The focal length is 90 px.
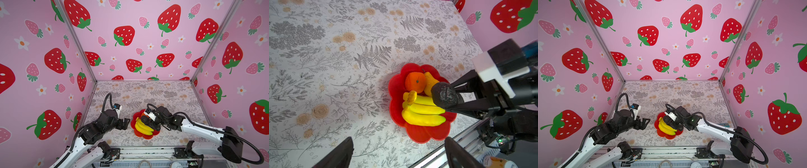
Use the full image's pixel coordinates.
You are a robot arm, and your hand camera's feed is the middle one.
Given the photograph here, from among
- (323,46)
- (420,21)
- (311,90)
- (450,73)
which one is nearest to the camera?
(311,90)

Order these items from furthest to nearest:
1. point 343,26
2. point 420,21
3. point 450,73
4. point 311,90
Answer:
point 420,21 > point 450,73 > point 343,26 > point 311,90

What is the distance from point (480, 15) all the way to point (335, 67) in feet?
2.77

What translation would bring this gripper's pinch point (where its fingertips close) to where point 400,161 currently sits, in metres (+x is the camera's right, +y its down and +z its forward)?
(0.003, 0.158, 0.186)

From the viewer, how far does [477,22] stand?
60.6 cm

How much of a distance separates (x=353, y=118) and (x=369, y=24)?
1.164 feet

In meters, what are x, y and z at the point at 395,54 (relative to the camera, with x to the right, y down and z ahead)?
(-0.019, -0.126, 0.391)

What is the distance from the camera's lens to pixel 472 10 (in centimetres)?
61.0

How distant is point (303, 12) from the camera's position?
33.9 cm

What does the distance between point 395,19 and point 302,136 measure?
0.52 meters

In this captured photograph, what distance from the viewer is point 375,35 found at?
392 millimetres

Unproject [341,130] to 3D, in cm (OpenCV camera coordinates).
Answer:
(-16.5, 11.5, 26.3)

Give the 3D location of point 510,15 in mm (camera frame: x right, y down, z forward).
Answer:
(570, -346, 487)

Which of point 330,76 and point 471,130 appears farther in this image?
point 471,130

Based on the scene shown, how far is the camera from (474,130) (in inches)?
15.04

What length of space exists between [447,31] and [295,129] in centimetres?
73.2

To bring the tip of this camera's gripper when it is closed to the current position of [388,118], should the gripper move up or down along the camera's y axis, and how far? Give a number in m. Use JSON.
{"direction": "down", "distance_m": 0.047}

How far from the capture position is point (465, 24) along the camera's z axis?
2.021 ft

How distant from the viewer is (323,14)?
1.174 ft

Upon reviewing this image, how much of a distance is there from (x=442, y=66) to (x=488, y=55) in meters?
0.32

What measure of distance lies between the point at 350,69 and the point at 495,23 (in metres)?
0.80

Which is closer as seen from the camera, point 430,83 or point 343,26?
point 430,83

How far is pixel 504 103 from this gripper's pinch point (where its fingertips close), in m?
0.18

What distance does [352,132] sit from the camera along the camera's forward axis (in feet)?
0.88

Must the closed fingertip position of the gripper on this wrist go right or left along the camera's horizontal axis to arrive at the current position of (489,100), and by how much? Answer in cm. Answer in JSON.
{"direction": "right", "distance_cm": 15.9}

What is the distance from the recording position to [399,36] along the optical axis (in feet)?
1.40
